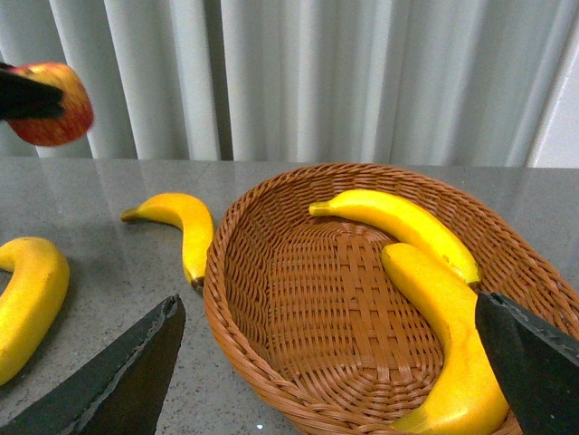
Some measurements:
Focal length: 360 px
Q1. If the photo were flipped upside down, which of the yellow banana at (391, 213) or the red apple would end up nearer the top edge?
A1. The yellow banana.

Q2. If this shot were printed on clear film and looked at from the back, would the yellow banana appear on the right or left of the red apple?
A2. Left.

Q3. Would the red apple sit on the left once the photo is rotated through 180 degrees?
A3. No.

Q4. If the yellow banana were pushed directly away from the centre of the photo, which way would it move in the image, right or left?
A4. Right.

